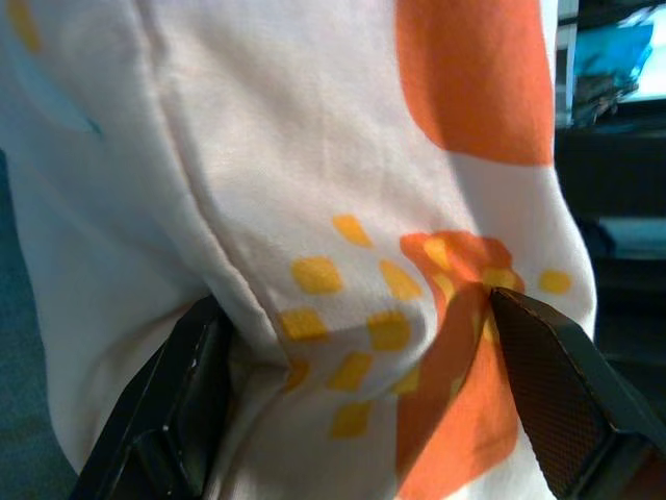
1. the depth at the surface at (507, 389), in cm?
The camera is 10.3 cm from the surface at (507, 389).
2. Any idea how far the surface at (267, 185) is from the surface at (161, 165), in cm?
I'd say 1.8 cm.
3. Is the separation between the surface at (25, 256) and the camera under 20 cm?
yep
